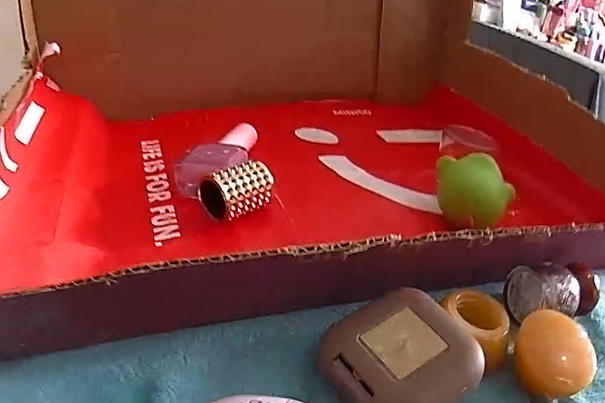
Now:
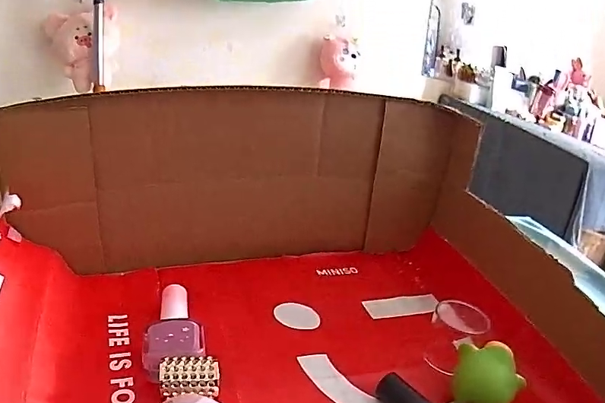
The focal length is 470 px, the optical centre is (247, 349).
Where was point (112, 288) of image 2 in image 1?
[142, 128]
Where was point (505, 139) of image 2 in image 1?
[516, 51]
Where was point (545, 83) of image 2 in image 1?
[555, 4]
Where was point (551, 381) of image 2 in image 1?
[558, 188]
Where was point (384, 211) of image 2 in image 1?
[392, 63]
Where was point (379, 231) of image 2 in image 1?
[389, 82]
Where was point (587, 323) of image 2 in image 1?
[586, 132]
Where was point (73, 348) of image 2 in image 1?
[109, 162]
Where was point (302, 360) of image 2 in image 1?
[323, 159]
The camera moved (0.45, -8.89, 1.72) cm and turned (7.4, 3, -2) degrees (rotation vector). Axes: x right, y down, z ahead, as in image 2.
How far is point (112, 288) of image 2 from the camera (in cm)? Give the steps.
Same point in image 1: (142, 128)
Lens distortion: too large to triangulate
Estimated depth ~ 33.3 cm
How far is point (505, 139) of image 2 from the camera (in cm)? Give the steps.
Same point in image 1: (516, 51)
Lens distortion: too large to triangulate
Estimated depth ~ 116.5 cm
